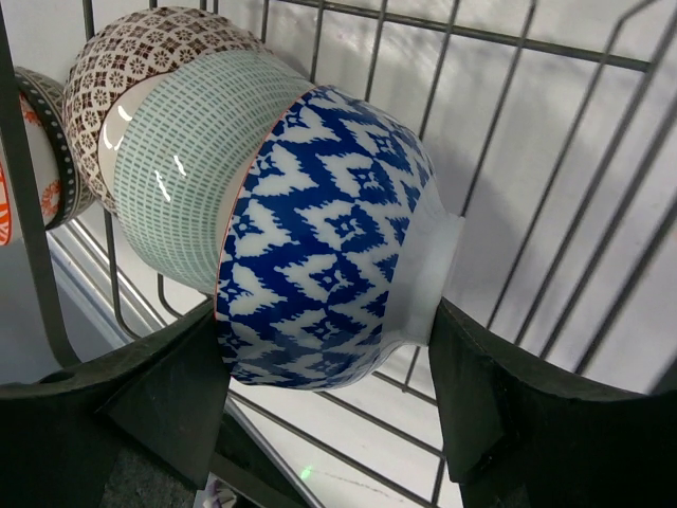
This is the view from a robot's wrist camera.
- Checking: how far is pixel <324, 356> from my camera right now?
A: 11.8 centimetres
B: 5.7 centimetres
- A
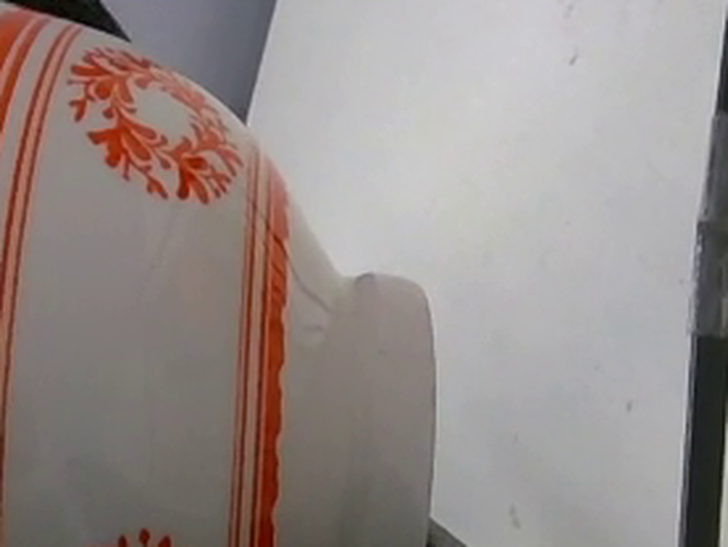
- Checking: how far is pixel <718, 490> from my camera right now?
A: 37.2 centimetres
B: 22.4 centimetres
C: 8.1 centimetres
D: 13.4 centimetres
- B
